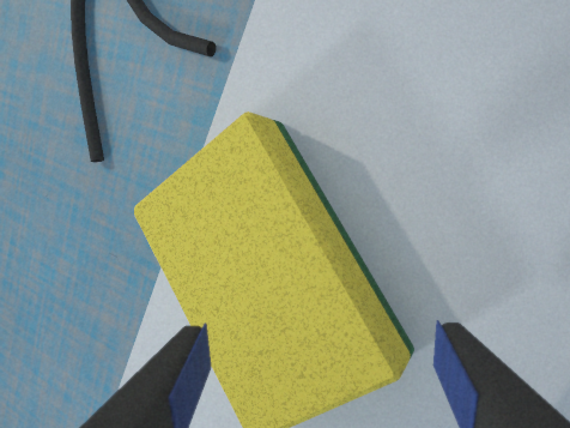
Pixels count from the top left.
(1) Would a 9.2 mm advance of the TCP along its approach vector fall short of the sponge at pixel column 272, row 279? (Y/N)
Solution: Y.
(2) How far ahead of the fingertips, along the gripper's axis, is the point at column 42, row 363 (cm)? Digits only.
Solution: 8.7
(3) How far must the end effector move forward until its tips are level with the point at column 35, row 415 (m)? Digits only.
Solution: 0.083
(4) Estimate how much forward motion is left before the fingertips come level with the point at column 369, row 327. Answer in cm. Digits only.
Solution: 0.6
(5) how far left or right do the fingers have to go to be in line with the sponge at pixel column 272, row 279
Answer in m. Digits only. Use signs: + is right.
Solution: -0.016
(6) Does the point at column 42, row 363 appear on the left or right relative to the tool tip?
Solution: left
